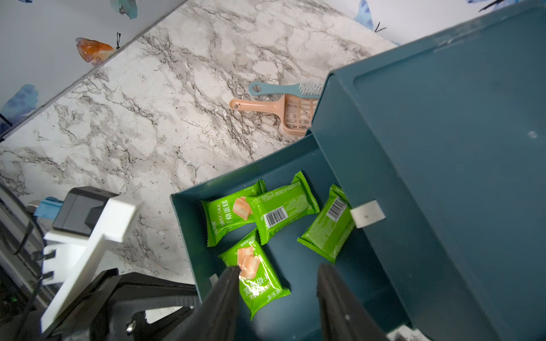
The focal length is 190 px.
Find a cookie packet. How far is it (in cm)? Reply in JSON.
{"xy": [325, 237], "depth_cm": 22.1}
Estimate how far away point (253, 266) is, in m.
0.21
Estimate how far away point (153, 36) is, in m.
0.42
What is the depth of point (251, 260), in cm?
20.8
